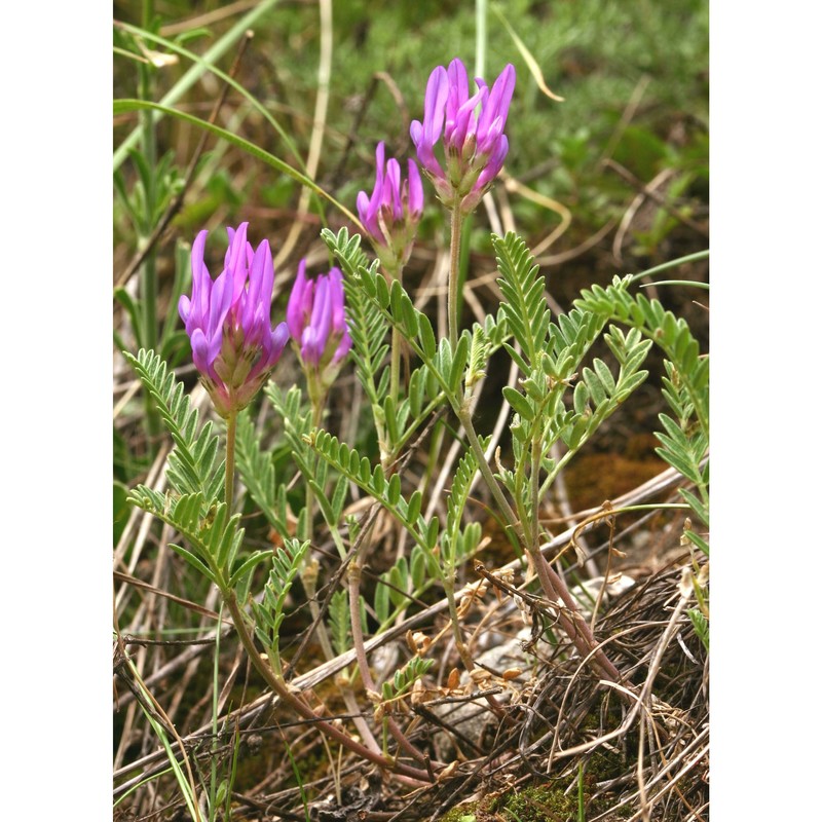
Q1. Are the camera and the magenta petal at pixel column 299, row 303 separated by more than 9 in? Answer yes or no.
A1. Yes

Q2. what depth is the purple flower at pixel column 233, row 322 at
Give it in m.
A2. 0.299 m

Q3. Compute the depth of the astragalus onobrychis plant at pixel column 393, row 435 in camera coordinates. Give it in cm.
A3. 33.9 cm

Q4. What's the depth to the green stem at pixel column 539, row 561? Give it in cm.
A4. 31.0 cm

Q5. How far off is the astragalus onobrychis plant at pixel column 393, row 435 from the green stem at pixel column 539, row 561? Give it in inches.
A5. 1.9 in

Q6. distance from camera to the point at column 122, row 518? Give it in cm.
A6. 42.7 cm

